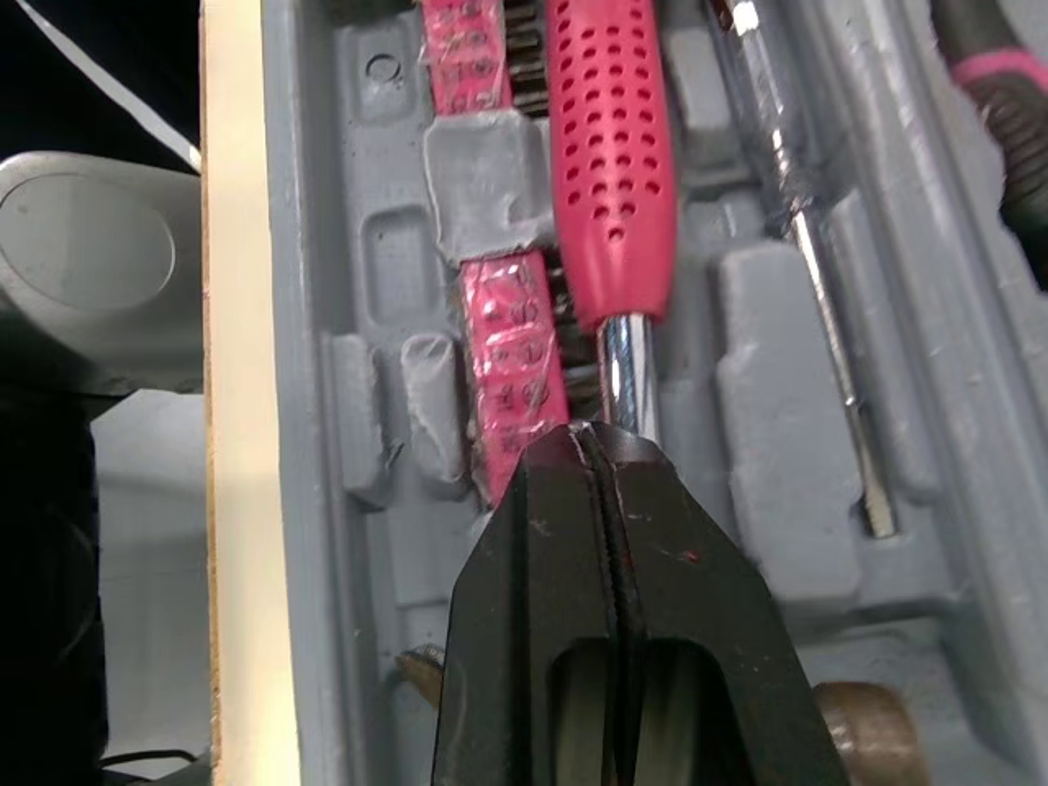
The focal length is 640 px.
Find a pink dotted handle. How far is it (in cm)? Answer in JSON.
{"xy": [609, 123], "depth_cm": 11.5}
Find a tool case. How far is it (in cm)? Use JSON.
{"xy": [387, 192], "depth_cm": 13.9}
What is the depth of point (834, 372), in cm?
11.3
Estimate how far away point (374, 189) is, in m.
0.140
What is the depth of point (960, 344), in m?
0.106
